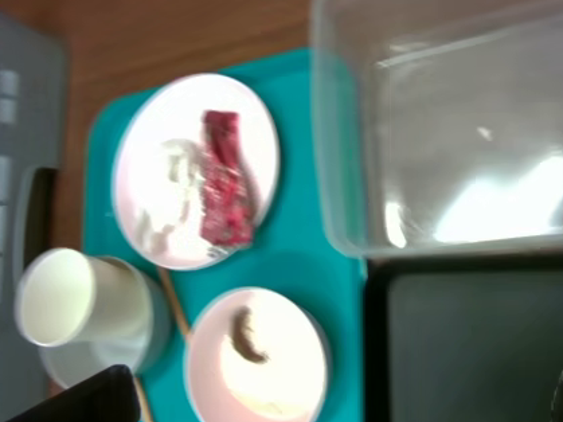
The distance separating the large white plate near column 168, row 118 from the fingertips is 40.5 cm.
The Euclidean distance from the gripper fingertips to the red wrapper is 30.1 cm.
